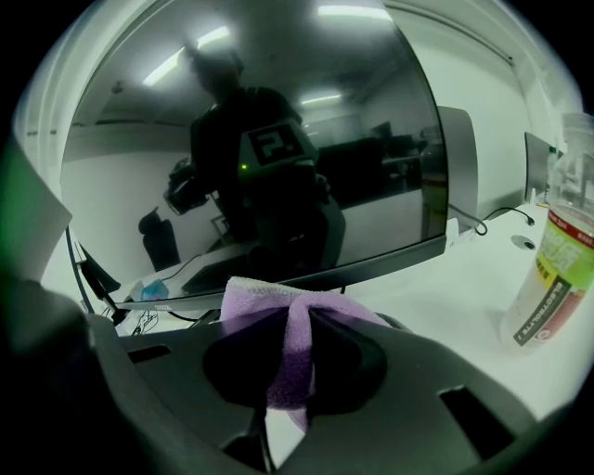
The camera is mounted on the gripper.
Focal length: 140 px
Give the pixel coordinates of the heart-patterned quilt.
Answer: I can't tell, because I don't see any heart-patterned quilt.
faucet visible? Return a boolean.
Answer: False
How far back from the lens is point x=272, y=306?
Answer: About 0.098 m from the camera.
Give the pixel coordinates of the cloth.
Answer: x=290, y=319
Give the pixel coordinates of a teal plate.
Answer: I can't spot any teal plate.
